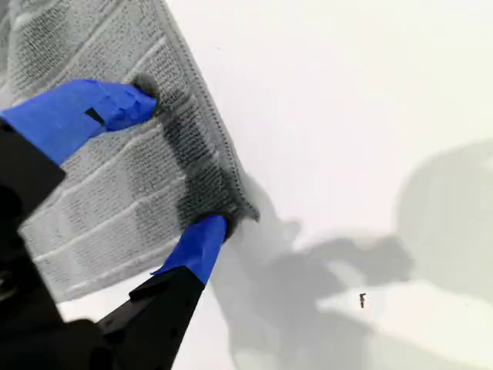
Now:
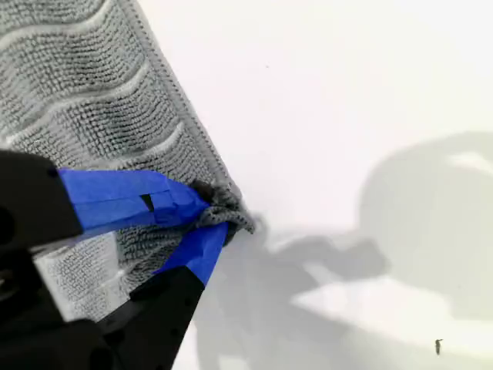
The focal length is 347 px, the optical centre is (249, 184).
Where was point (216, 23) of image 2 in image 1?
[231, 29]
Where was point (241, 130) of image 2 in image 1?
[253, 126]
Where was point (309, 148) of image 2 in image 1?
[311, 142]
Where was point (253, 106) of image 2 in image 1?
[262, 103]
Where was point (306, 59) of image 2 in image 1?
[307, 59]
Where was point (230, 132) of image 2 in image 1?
[244, 127]
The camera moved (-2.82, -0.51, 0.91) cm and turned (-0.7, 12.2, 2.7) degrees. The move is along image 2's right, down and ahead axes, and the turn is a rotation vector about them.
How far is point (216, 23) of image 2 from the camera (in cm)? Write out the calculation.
Same point in image 1: (231, 29)
Lens distortion: small
Without the rotation = (231, 29) rotated by (0.7, -12.2, -2.7) degrees = (147, 21)
Parallax in x = 147 − 216 = -69 px
Pixels from centre = 147 − 249 = -102 px
Depth = (focal length × move right − pixels from centre × move ahead) ÷ parallax = (347 × (-2.82) − (-102) × 0.91) ÷ (-69) = (-978.54 − (-92.82)) ÷ (-69) = -885.72 ÷ (-69) = 12.8 cm
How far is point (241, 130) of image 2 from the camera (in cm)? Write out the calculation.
Same point in image 1: (253, 126)
Lens distortion: small
Without the rotation = (253, 126) rotated by (0.7, -12.2, -2.7) degrees = (175, 122)
Parallax in x = 175 − 241 = -66 px
Pixels from centre = 175 − 249 = -74 px
Depth = (focal length × move right − pixels from centre × move ahead) ÷ parallax = (347 × (-2.82) − (-74) × 0.91) ÷ (-66) = (-978.54 − (-67.34)) ÷ (-66) = -911.2 ÷ (-66) = 13.8 cm
